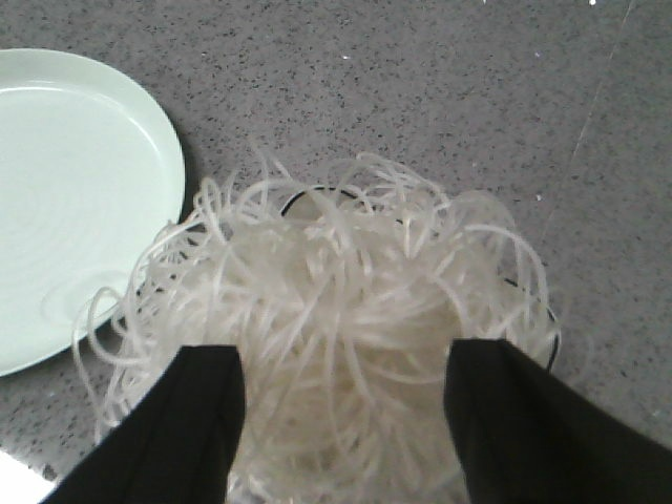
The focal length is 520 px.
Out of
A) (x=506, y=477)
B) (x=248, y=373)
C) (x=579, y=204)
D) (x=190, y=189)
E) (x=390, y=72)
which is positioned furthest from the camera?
(x=390, y=72)

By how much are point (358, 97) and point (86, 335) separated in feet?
0.671

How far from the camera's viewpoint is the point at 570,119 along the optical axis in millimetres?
333

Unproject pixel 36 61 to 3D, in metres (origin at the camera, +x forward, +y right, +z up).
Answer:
(0.290, -0.165, 0.099)

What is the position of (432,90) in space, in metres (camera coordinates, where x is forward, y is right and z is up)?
(0.332, 0.064, 0.095)

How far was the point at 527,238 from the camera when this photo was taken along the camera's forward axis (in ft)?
0.953

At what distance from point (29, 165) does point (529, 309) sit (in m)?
0.258

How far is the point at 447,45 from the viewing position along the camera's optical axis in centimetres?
35.1

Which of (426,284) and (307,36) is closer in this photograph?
(426,284)

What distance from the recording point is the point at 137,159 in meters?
0.281

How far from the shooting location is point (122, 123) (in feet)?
0.950

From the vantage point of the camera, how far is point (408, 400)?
150 mm

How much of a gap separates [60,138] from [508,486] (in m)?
0.287

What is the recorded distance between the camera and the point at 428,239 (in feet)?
0.568

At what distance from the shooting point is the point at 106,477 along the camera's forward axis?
7.1 centimetres

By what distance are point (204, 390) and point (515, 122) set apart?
29.0 cm

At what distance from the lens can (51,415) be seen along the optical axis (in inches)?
8.97

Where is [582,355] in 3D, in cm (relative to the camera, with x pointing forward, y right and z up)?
(26.4, 12.6, -5.8)

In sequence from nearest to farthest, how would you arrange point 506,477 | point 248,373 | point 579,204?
point 506,477, point 248,373, point 579,204

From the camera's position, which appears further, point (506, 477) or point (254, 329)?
point (254, 329)

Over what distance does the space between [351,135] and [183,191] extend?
4.24 inches

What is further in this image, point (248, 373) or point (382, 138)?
point (382, 138)

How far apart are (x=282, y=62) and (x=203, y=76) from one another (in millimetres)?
51
